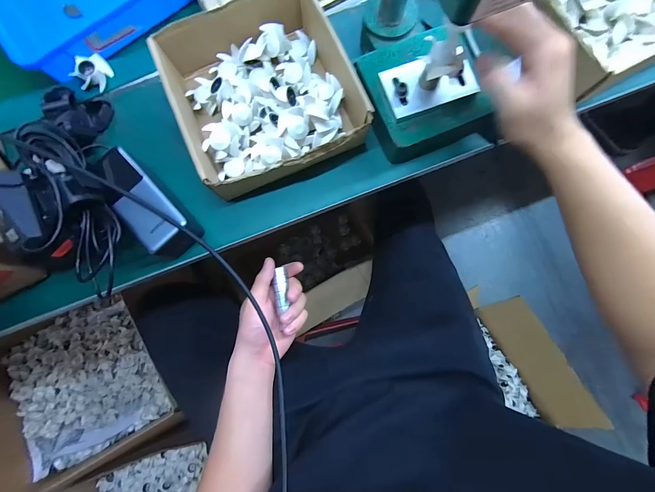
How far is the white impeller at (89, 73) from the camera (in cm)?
40.3
